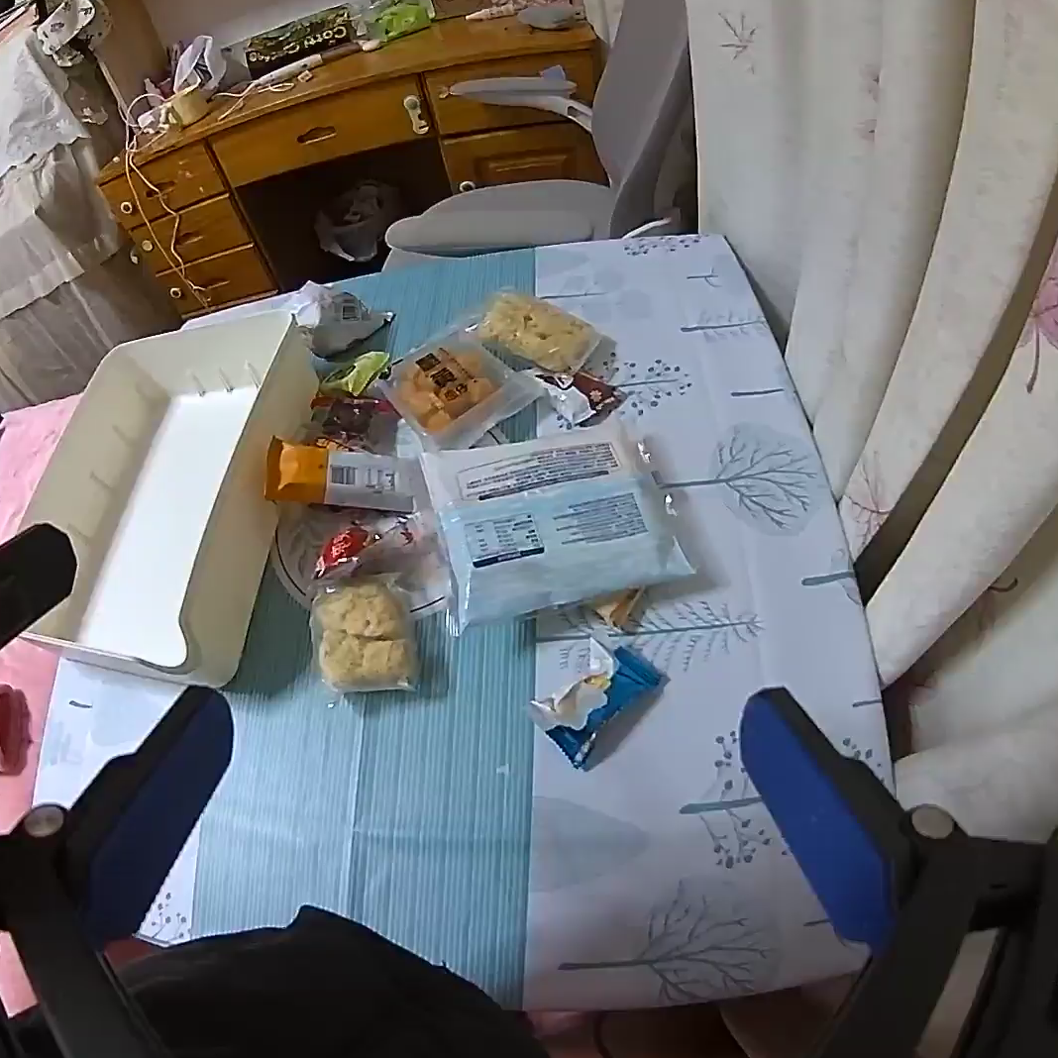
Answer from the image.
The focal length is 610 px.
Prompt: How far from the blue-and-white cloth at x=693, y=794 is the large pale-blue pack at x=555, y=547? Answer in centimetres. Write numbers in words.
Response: seventeen centimetres

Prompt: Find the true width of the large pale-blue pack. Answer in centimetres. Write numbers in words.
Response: fifteen centimetres

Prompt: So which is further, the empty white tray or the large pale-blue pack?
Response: the empty white tray

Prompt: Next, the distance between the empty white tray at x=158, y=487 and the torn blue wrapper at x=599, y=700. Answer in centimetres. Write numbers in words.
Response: forty-six centimetres

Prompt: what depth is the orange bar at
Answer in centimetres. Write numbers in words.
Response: forty-three centimetres

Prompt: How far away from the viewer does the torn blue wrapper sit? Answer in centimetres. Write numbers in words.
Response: thirty-three centimetres

